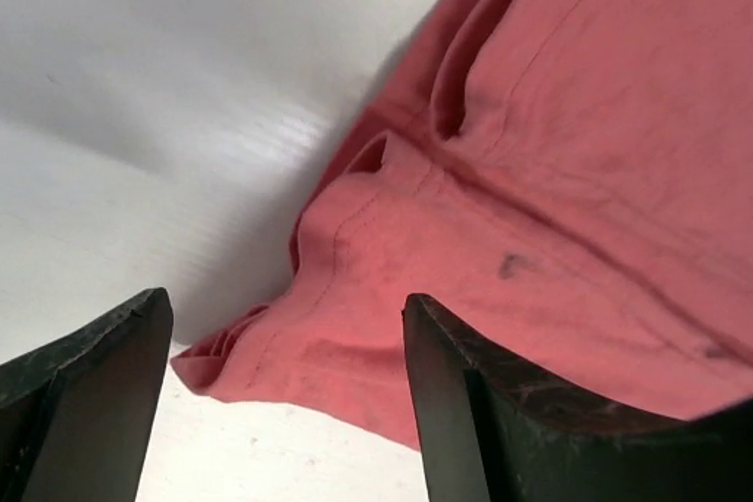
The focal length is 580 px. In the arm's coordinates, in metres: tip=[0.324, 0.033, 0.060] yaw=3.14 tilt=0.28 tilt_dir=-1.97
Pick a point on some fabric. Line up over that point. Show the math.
Fabric: pixel (562, 168)
Going straight down, the gripper lands at: (274, 207)
Gap right in the picture: about 0.092 m
Gap up in the picture: about 0.011 m
Picture right, in the arm's axes = (cos(yaw), sin(yaw)) = (cos(3.14), sin(3.14)) = (-1.000, 0.002)
Picture up, in the arm's axes = (-sin(yaw), cos(yaw)) = (-0.002, -1.000)
Move = gap right * picture right + gap up * picture up = 0.092 * (-1.000, 0.002) + 0.011 * (-0.002, -1.000) = (-0.092, -0.011) m
Target = tip + move = (0.324, 0.033) + (-0.092, -0.011) = (0.232, 0.022) m
Length of the move = sqrt((-0.092)^2 + (-0.011)^2) = 0.093 m
Lined up to begin with (within 0.02 m)? 0.093 >= 0.02, so no
